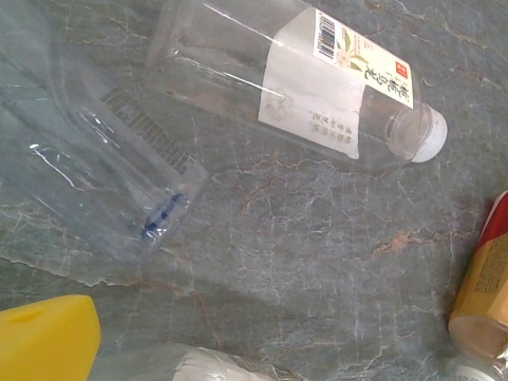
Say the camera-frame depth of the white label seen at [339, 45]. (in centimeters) 22.9 centimeters
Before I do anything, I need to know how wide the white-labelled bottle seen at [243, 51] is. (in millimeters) 74 millimeters
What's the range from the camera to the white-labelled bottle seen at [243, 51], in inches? 7.8 inches
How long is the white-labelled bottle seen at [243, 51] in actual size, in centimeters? 19.3 centimeters
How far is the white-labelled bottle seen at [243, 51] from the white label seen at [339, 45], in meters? 0.059 meters
